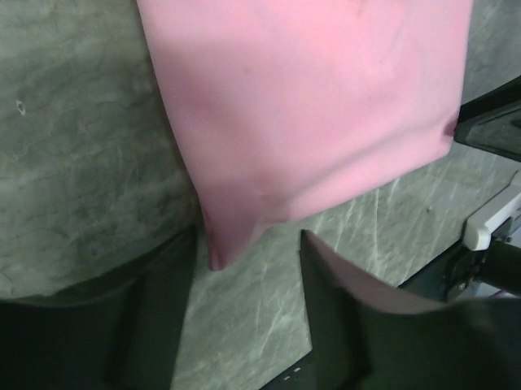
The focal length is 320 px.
**Left or right: where is the pink cloth near (303, 103) relative to the jaws?**
right

**How far ahead, along the approach direction, is the pink cloth near (303, 103) from the gripper fingers (cm)?**
4.4

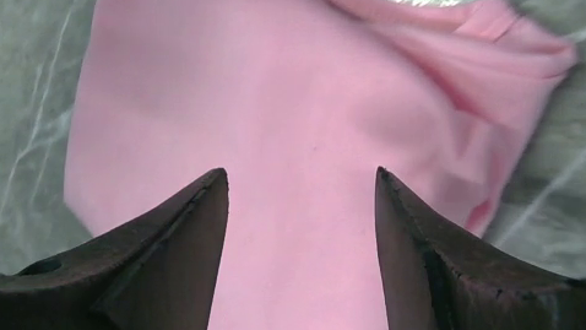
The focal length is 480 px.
**Left or right: where is the pink cloth near (237, 57) relative to the jaws?**
left

**How far ahead, along the approach direction, is the pink cloth near (237, 57) from the gripper fingers (cm)?**
8.8

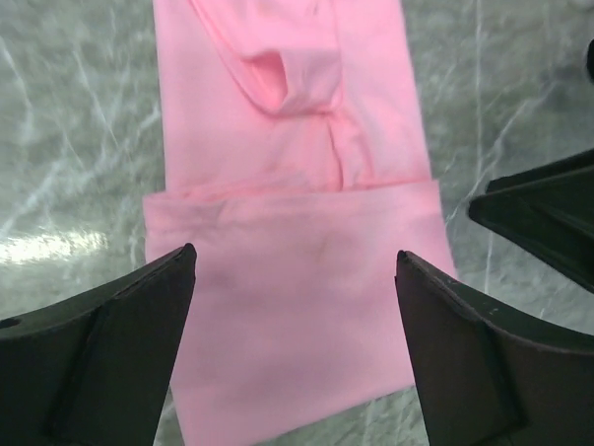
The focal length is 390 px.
**How far ahead, along the approach direction, is the pink cloth near (301, 186) from the gripper fingers (cm)?**
11.3

